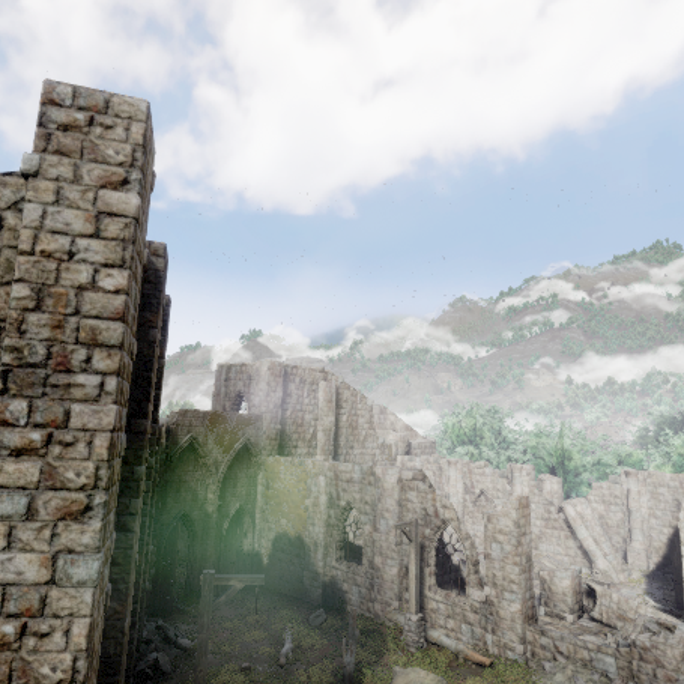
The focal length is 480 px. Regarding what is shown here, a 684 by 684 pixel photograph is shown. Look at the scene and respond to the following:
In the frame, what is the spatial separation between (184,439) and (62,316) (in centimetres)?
2068

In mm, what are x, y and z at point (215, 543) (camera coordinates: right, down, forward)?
(-7035, 11034, 26055)

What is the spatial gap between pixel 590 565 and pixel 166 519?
2485 cm

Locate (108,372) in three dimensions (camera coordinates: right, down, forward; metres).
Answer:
(-2.80, 0.36, 5.50)

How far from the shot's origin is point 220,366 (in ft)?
111

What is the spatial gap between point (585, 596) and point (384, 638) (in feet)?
33.8

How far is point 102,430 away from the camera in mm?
5382

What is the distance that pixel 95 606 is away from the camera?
528 cm

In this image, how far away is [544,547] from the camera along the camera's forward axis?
106 ft

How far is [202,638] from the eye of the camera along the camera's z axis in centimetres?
1128

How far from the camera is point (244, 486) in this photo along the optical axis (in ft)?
92.9

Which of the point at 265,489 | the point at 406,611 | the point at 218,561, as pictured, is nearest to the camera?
the point at 406,611

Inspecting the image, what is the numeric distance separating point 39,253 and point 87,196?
92cm

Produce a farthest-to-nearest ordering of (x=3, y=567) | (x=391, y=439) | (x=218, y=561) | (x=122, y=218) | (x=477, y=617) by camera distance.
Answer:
(x=391, y=439) → (x=218, y=561) → (x=477, y=617) → (x=122, y=218) → (x=3, y=567)

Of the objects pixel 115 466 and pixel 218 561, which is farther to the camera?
pixel 218 561

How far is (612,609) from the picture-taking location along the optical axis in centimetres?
2182

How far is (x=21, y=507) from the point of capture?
16.4 ft

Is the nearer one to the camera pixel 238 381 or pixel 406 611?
pixel 406 611

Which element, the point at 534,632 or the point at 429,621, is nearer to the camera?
the point at 534,632

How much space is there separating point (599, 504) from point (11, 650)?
124 ft

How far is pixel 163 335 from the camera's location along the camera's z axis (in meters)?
14.5

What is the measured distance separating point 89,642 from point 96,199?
16.8ft

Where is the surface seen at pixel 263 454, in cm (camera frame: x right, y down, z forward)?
(-495, 694, 2945)
